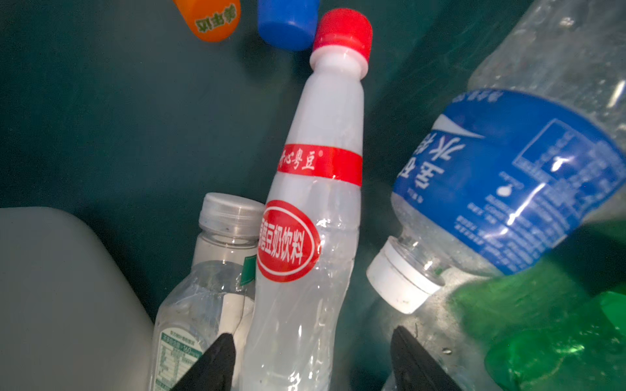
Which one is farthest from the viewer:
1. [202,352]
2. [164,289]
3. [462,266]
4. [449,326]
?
[164,289]

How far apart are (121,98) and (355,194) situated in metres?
0.200

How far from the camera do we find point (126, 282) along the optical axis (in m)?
0.202

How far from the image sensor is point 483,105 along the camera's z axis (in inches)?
3.30

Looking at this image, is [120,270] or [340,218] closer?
[340,218]

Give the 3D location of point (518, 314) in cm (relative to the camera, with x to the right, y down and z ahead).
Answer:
(12.8, 5.6, 13.3)

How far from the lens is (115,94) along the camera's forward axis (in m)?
0.175

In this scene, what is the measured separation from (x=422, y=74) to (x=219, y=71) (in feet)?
0.428

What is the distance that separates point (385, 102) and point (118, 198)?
22.8 centimetres

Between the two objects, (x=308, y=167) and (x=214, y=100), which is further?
(x=214, y=100)

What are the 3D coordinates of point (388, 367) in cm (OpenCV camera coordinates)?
(5.8, 10.3, 15.9)

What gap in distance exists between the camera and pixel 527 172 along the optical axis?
7.2 centimetres

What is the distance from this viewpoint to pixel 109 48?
0.557ft

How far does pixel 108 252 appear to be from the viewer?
0.206 metres

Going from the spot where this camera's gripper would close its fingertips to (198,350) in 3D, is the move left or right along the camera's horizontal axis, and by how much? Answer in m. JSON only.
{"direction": "left", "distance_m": 0.061}

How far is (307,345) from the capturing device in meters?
0.102

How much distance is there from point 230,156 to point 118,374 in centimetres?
16.8

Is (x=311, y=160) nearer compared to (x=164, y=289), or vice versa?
(x=311, y=160)

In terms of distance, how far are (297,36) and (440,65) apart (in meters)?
0.080

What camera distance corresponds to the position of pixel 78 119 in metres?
0.188

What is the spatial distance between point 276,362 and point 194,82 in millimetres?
176

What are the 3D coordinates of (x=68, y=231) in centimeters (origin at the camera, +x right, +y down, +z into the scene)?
(-20.3, 1.2, 18.5)

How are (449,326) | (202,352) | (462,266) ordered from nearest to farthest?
(462,266), (202,352), (449,326)

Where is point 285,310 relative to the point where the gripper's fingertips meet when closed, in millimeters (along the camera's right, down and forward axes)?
(-10, -10, 7)

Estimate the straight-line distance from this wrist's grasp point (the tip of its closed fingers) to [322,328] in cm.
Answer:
1.2

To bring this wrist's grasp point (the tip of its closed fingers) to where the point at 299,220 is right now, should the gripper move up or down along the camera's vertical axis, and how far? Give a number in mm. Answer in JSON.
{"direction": "up", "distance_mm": 49}

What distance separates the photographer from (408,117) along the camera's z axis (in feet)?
0.427
